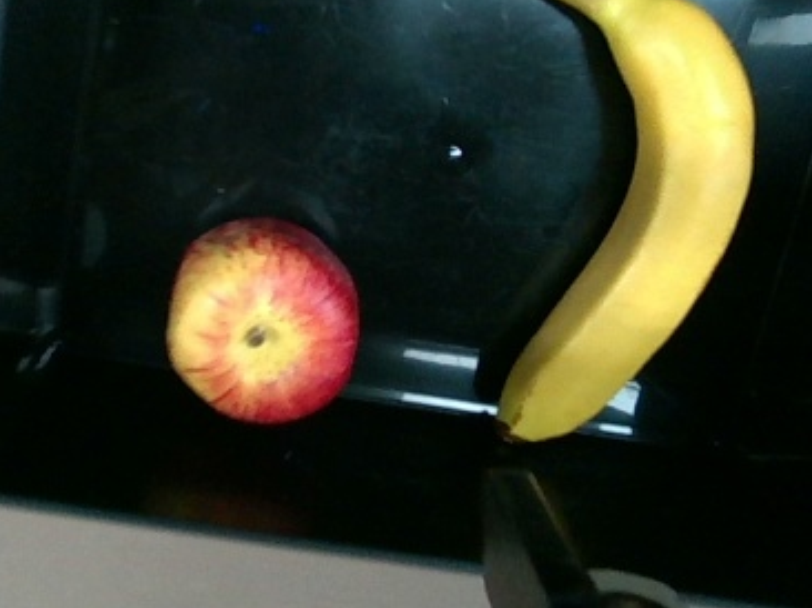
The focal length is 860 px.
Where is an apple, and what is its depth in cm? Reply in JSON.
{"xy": [262, 327], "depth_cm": 29.5}
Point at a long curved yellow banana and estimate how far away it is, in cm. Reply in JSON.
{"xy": [662, 249], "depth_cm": 31.3}
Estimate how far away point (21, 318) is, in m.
0.31
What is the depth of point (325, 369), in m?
0.30
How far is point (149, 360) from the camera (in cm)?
36.7
